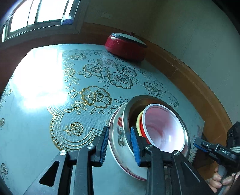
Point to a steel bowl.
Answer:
[127,111]

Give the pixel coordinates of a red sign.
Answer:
(120, 122)

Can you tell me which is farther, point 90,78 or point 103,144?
point 90,78

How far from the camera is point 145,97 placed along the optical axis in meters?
0.20

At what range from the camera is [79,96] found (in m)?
0.24

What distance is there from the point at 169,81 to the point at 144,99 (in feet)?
1.84

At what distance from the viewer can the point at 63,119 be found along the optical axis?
0.18 m

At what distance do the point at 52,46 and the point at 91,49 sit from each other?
304 millimetres

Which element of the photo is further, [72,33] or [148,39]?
[148,39]

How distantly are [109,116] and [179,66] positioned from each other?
134.9 cm

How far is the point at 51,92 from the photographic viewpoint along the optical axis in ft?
0.71

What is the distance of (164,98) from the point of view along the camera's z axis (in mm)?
401

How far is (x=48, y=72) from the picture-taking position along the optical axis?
262mm

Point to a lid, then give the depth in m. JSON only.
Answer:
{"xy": [130, 38], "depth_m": 0.492}

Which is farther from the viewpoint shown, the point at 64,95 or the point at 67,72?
the point at 67,72

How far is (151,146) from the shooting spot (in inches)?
3.05

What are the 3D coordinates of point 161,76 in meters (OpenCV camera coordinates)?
(0.320, -0.204, 0.618)

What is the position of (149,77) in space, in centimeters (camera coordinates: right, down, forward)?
(17.7, -15.7, 50.7)

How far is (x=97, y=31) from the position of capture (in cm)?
99.2

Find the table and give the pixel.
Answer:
(37, 120)

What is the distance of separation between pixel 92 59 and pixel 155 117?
41.6 cm
